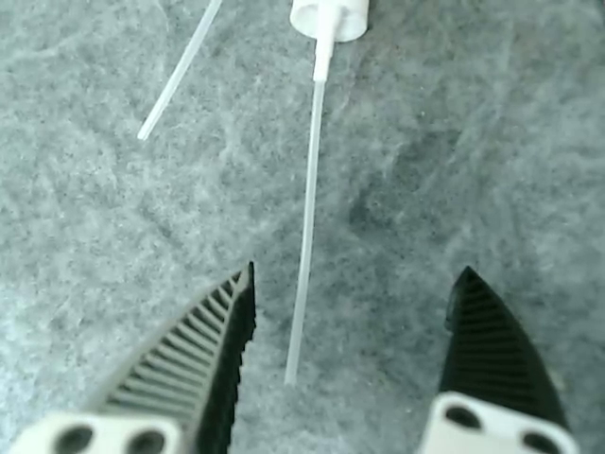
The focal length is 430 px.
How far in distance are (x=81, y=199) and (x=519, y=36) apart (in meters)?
0.145

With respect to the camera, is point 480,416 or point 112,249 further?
point 112,249

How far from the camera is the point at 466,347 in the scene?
0.090 m

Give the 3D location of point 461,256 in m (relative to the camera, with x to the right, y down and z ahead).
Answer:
(0.047, 0.008, 0.125)

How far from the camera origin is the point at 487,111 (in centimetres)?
12.4

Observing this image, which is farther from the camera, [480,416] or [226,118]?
[226,118]

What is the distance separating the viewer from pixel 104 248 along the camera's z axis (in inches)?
5.61

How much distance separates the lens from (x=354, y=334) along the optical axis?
129 millimetres

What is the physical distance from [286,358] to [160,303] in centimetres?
4.5

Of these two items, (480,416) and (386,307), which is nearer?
(480,416)

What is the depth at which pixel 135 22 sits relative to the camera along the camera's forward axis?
14.2 centimetres

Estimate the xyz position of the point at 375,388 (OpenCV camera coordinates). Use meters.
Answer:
(0.022, 0.047, 0.128)

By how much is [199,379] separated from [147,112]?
0.307 ft

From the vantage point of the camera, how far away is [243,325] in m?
0.110

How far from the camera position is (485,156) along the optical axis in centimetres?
12.4

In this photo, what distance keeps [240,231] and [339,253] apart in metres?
0.032

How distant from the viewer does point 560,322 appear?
12.1 cm

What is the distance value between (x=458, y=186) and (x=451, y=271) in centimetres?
2.5

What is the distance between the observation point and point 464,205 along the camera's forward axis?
125 millimetres

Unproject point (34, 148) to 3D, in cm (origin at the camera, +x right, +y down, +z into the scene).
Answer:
(-9.1, -2.8, 14.6)

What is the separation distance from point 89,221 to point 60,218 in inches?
0.43
